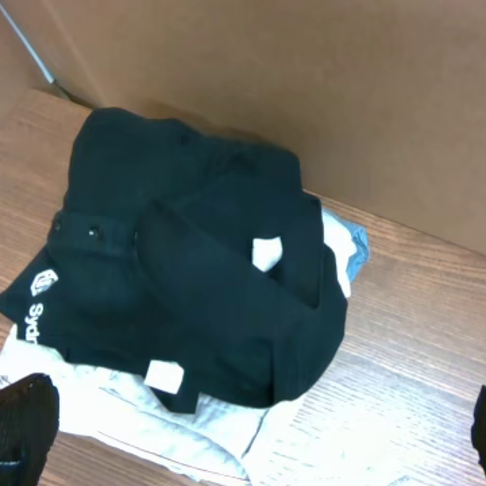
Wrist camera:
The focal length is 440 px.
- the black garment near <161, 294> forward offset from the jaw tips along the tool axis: 20cm
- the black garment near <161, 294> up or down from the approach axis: down
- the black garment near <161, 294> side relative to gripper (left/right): left
